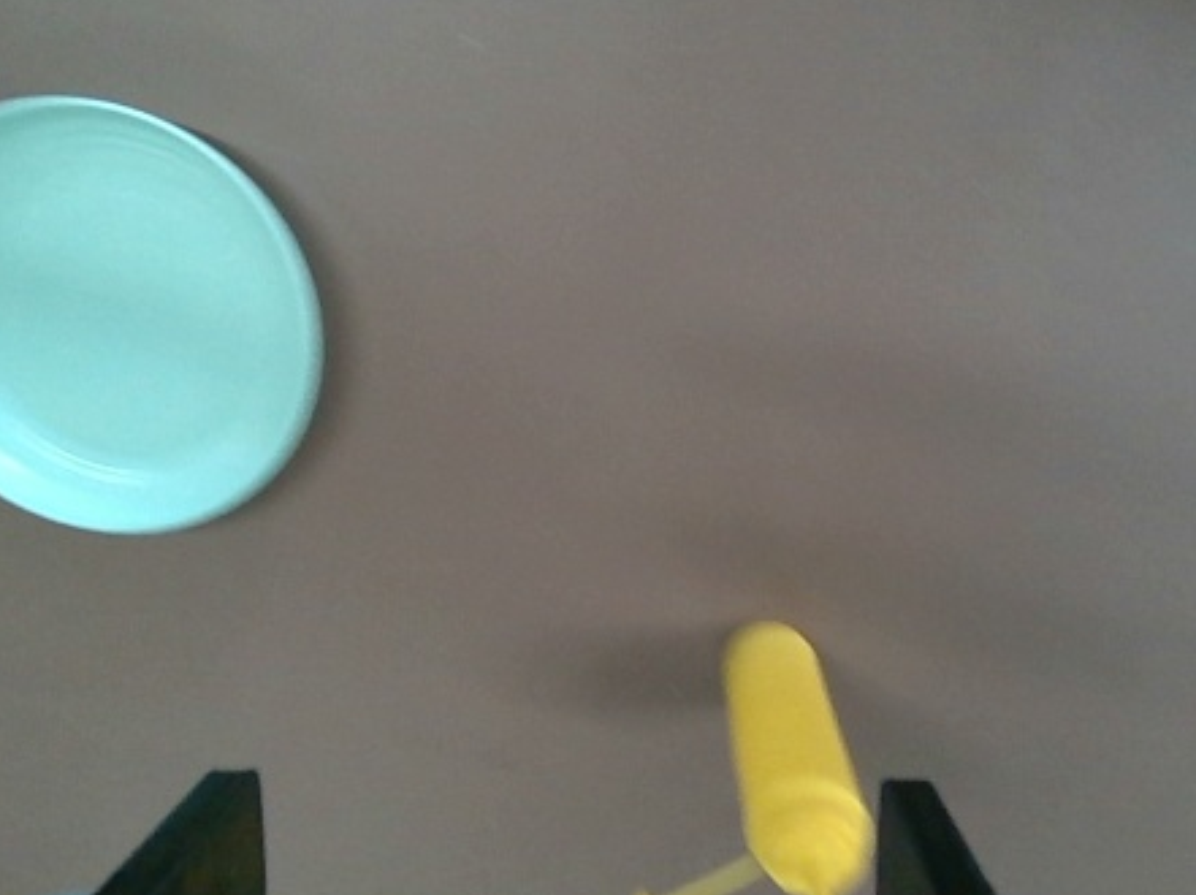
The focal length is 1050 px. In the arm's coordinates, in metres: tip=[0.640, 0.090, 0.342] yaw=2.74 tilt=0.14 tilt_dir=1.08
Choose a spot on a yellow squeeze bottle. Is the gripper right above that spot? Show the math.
Yellow squeeze bottle: pixel (809, 820)
Spot straight below the gripper: (626, 358)
Offset right in the image ≈ 0.069 m
Offset up in the image ≈ -0.152 m
Image right, in the arm's axes = (cos(yaw), sin(yaw)) = (cos(2.74), sin(2.74)) = (-0.920, 0.391)
Image up, in the arm's axes = (-sin(yaw), cos(yaw)) = (-0.391, -0.920)
Move = offset right × image right + offset up × image up = 0.069 × (-0.920, 0.391) + (-0.152) × (-0.391, -0.920) = (-0.004, 0.167) m
New position = tip + move = (0.640, 0.090) + (-0.004, 0.167) = (0.636, 0.257) m
Distance to move = √((-0.004)² + 0.167²) = 0.167 m
Lined up (within 0.02 m)? 0.167 ≥ 0.02, so no
